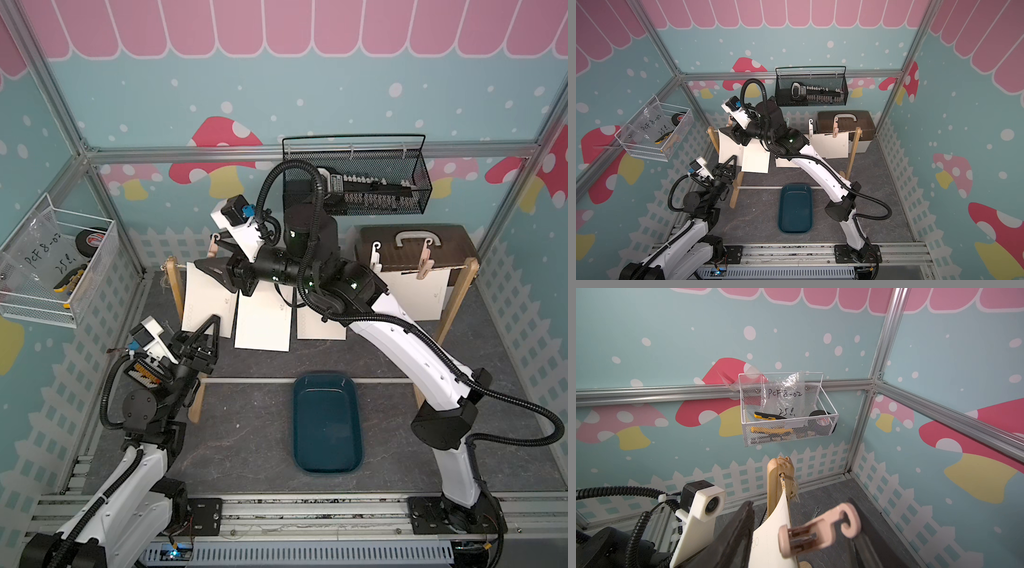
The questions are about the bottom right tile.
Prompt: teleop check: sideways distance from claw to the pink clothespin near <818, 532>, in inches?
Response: right: 0.4 inches

